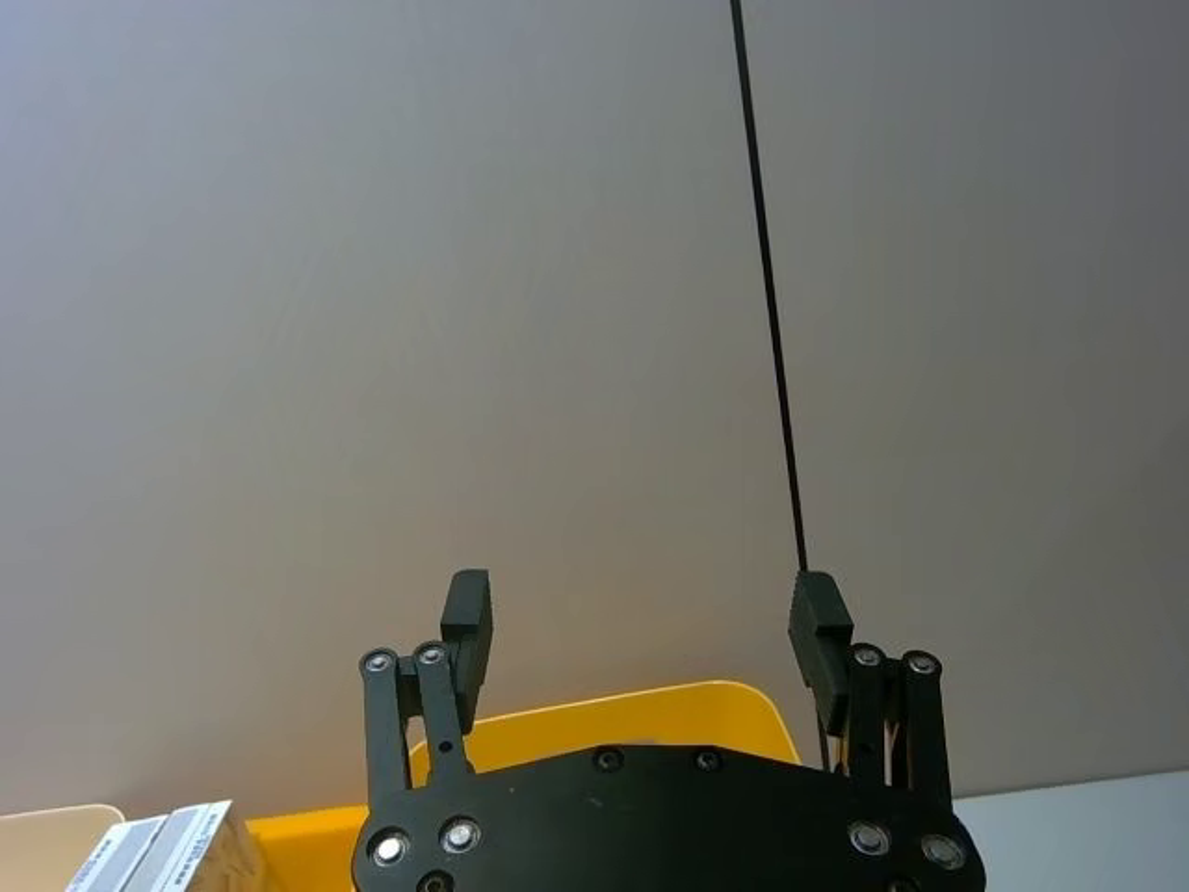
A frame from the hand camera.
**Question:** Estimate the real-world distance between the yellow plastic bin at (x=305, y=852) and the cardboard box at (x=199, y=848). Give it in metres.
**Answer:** 0.065 m

